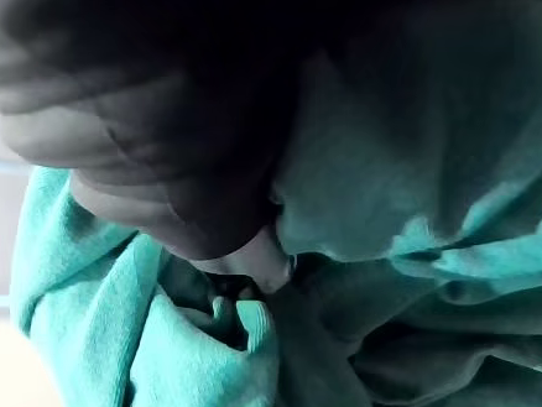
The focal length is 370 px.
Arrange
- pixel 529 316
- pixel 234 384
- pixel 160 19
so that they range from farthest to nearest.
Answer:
pixel 529 316, pixel 234 384, pixel 160 19

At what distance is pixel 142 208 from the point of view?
0.236ft

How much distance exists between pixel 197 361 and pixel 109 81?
0.184 feet

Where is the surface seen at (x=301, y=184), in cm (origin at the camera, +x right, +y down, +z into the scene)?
(0.7, -0.4, 8.1)

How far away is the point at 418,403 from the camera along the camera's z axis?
0.369 ft

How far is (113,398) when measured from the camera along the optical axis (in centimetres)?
8.3

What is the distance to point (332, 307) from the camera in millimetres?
115

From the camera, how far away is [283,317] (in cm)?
9.3

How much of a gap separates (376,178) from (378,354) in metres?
0.061

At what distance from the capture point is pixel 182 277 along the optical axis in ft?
0.305

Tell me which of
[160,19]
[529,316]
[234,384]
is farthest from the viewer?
[529,316]

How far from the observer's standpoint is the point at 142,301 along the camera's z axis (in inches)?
3.43

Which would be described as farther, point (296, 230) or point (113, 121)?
point (296, 230)

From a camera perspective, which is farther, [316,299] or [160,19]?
[316,299]

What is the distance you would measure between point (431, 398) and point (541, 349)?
0.118 feet

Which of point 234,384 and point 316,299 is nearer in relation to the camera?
point 234,384

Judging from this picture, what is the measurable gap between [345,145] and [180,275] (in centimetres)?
5.1

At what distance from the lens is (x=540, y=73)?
0.083 m

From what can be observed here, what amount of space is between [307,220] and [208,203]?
0.022 m

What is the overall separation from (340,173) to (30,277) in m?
0.093

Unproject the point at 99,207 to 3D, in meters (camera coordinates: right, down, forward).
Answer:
(-0.034, 0.001, 0.074)

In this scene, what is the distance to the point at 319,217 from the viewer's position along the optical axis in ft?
0.267

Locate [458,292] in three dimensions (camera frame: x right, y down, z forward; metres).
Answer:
(0.056, 0.027, 0.111)
